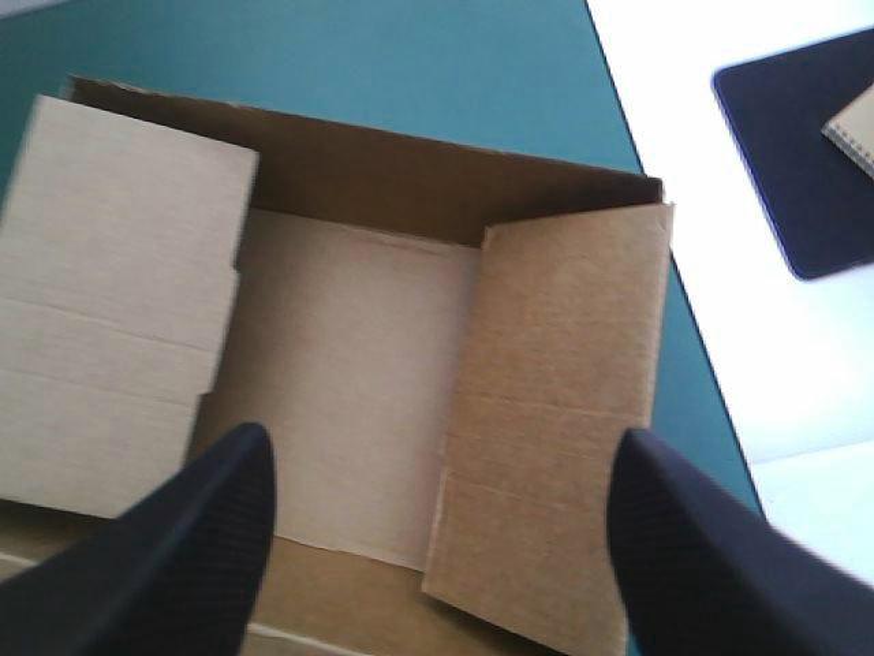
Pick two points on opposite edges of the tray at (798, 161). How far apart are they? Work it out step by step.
Real size ≈ 15.1 cm
Opposite edges: (791, 51), (849, 266)
Size in pixels = √((849 - 791)² + (266 - 51)²) = 223 px
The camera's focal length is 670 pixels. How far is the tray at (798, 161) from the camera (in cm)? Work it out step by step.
Depth = focal length · real size / size in pixels = 670 · 15.1 / 223 = 45.4 cm
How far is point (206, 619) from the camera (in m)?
0.091
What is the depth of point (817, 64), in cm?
45.6
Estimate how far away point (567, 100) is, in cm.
40.9
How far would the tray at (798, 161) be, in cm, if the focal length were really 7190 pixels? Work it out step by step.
Depth = focal length · real size / size in pixels = 7190 · 15.1 / 223 = 486.9 cm
